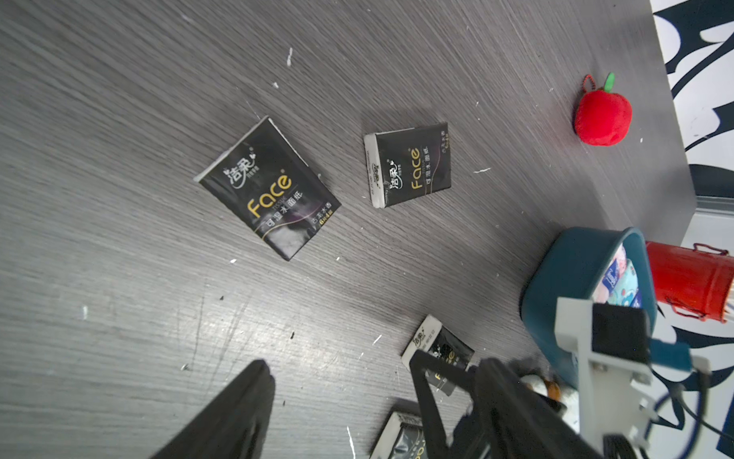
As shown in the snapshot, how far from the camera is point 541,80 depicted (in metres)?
0.268

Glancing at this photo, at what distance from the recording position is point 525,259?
1.026 ft

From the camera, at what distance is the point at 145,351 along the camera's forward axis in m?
0.151

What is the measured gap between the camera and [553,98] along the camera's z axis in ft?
0.928

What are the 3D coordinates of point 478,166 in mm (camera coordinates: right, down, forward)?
(103, -54, 247)

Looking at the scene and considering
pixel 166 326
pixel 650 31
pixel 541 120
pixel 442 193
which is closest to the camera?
pixel 166 326

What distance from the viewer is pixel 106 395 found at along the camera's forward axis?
0.479 ft

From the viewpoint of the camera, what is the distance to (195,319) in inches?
6.27

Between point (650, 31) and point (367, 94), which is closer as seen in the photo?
point (367, 94)

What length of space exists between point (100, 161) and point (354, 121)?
5.37 inches

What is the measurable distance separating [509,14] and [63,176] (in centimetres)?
32.3

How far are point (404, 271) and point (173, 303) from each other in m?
0.160

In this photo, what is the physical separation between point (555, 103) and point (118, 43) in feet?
1.183

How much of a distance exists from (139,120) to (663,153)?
0.710 m

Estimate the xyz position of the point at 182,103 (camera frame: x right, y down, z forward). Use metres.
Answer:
(-0.095, -0.061, 0.138)

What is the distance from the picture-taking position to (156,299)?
0.487 ft

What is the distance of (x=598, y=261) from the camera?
0.908ft

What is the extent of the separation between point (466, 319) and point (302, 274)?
0.608ft

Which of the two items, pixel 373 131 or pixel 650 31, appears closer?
pixel 373 131

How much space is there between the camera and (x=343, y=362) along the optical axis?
0.708 feet

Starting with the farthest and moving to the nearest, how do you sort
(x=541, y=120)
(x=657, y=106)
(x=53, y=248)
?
(x=657, y=106) → (x=541, y=120) → (x=53, y=248)

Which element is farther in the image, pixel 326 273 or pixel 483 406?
pixel 326 273

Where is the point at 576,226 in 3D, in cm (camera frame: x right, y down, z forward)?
(27.9, -0.4, 35.6)
